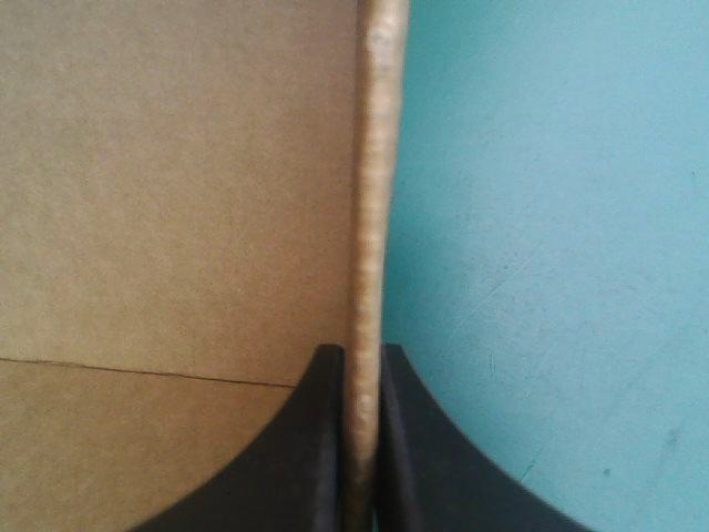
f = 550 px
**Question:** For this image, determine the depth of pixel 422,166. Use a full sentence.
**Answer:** From where the picture was taken, pixel 422,166 is about 33.8 cm away.

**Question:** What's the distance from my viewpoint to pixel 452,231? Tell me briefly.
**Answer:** The camera depth at pixel 452,231 is 32.6 cm.

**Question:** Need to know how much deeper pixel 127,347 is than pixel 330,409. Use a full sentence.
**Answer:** The distance from the camera to pixel 127,347 minus the distance to pixel 330,409 comes out to 10.3 cm.

